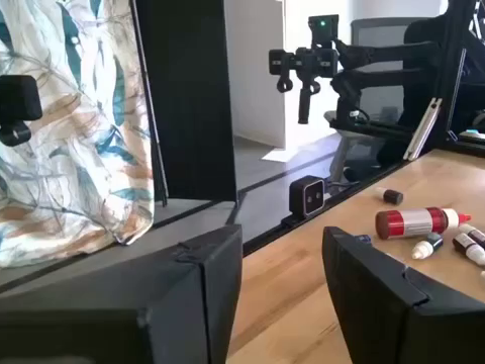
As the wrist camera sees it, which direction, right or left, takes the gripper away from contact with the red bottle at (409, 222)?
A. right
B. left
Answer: B.
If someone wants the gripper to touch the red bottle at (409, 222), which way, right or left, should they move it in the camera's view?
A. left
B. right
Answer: B.
